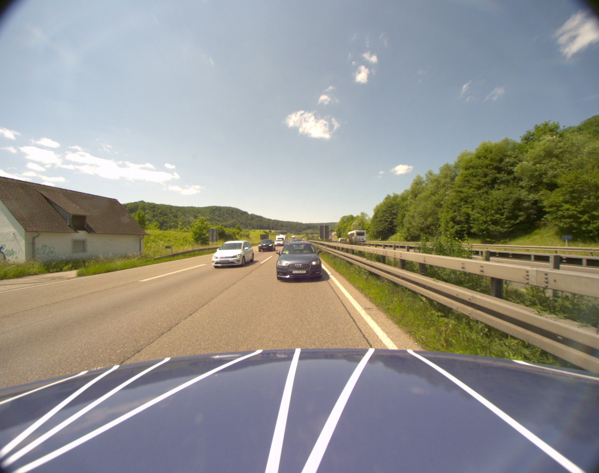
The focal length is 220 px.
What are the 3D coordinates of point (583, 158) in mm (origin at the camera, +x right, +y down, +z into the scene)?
(27071, -7362, 21006)

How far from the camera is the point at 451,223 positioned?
33.1m

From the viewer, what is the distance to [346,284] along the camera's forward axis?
755cm

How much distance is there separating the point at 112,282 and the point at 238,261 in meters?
5.67

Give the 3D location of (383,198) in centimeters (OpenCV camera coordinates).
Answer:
(2923, -1301, 7595)

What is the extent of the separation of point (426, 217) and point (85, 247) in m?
48.0

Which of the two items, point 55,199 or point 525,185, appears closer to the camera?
point 55,199

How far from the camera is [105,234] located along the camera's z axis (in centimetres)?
2024

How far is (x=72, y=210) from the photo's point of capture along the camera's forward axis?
18.5 m

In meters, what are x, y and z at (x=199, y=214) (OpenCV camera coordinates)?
(-17.80, -3.83, 38.80)

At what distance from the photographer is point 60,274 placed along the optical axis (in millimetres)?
14619

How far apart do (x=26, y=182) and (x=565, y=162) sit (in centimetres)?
4921

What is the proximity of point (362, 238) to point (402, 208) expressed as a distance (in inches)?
837

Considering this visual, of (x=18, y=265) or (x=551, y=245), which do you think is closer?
(x=18, y=265)

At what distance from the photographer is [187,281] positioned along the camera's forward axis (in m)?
9.23

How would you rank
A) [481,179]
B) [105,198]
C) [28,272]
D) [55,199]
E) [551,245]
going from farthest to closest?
[481,179] → [105,198] → [551,245] → [55,199] → [28,272]

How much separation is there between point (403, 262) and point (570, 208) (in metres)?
25.2

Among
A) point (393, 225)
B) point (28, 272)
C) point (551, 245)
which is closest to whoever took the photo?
point (28, 272)

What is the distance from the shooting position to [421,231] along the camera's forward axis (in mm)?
41030

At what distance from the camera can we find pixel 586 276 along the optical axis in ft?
11.7

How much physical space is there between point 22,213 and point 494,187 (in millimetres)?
47156

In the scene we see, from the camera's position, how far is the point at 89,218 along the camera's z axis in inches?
798
